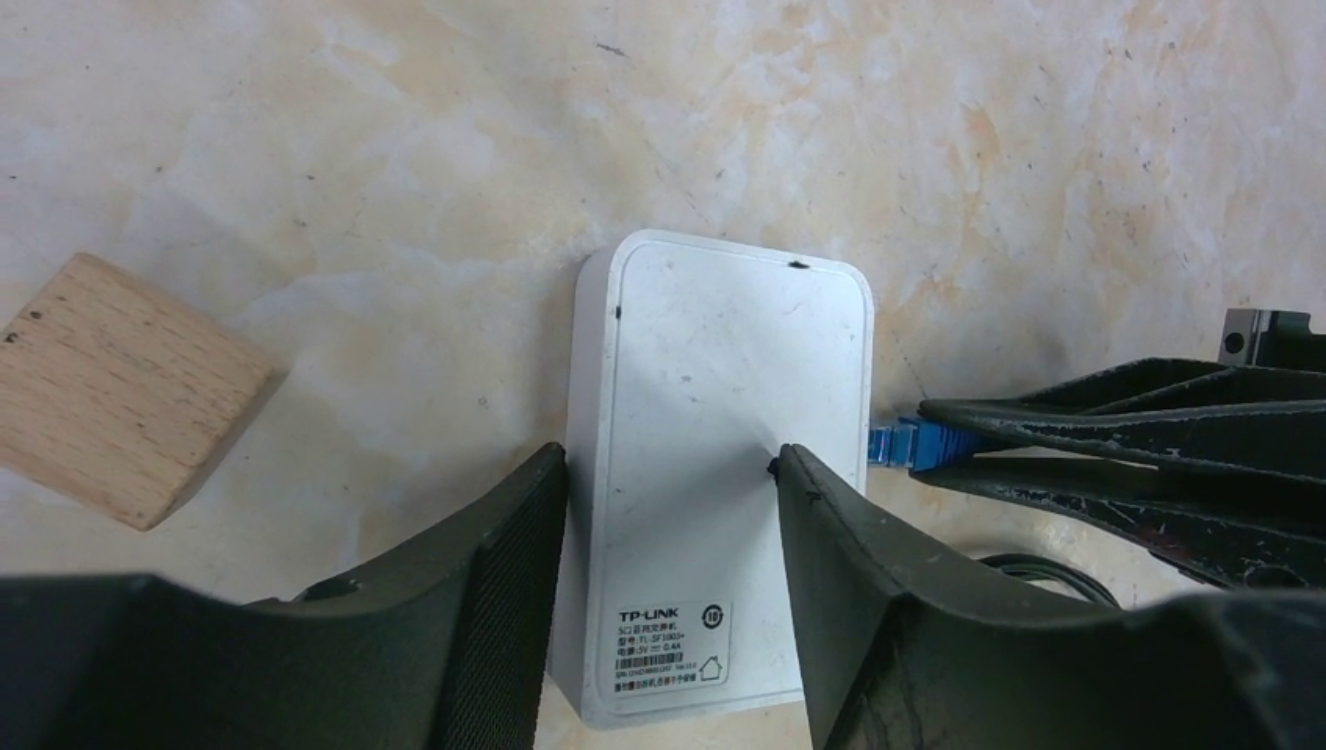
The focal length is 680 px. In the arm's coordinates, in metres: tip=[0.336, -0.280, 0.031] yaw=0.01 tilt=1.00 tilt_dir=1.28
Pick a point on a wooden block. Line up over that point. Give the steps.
Wooden block: at (135, 386)
Where the gripper would land: (673, 462)
Offset right in the picture ≈ -0.093 m
Offset up in the picture ≈ 0.014 m
Picture right, in the arm's axes = (cos(yaw), sin(yaw)) = (cos(0.01), sin(0.01)) = (1.000, 0.010)
Picture up, in the arm's axes = (-sin(yaw), cos(yaw)) = (-0.010, 1.000)
Move = offset right × picture right + offset up × picture up = -0.093 × (1.000, 0.010) + 0.014 × (-0.010, 1.000) = (-0.093, 0.013) m
Target = tip + move = (0.336, -0.280) + (-0.093, 0.013) = (0.243, -0.267) m
Distance to move = √((-0.093)² + 0.013²) = 0.094 m
Lined up to begin with (within 0.02 m)? 0.094 ≥ 0.02, so no
